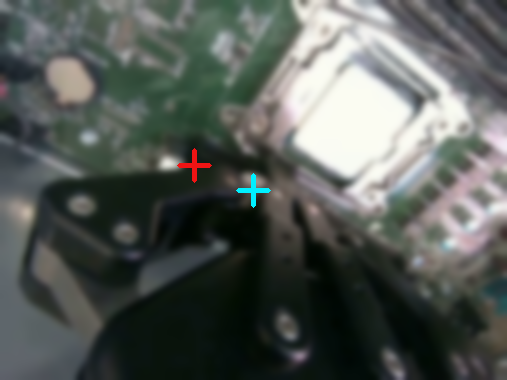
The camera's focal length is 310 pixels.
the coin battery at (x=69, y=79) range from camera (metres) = 0.134
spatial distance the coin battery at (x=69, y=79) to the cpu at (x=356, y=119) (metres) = 0.127
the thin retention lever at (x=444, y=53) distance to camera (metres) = 0.129
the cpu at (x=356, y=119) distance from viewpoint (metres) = 0.140
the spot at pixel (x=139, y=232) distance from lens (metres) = 0.072
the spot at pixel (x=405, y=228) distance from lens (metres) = 0.172
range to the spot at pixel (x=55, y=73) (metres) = 0.133
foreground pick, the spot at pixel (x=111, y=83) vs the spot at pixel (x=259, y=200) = spot at pixel (x=259, y=200)
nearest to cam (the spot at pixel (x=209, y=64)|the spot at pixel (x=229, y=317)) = spot at pixel (x=229, y=317)
